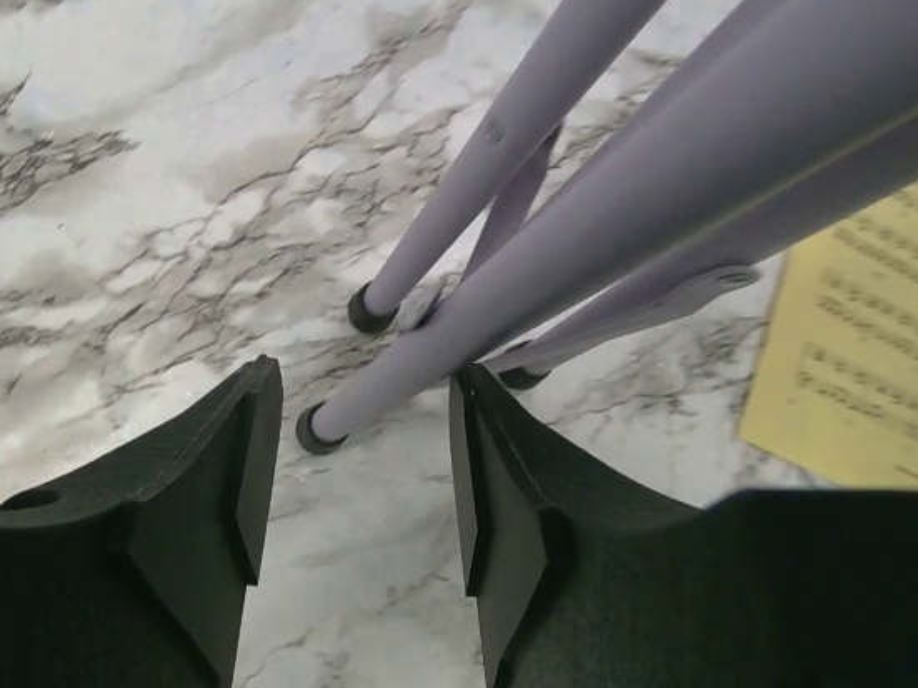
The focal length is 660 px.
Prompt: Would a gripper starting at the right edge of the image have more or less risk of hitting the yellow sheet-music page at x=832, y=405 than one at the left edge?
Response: more

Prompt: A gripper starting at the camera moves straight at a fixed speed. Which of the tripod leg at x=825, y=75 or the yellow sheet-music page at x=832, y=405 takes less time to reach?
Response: the tripod leg

